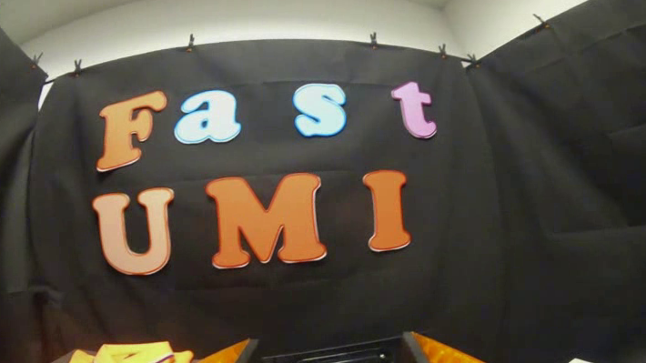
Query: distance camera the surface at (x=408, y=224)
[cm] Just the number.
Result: 103.2
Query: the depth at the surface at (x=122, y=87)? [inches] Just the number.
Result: 37.0
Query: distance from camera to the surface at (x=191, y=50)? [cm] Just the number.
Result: 107.6
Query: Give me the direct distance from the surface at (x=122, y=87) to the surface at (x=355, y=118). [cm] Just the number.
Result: 98.7
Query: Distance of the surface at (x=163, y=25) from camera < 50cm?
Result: nope
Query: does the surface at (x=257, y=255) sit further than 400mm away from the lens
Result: yep
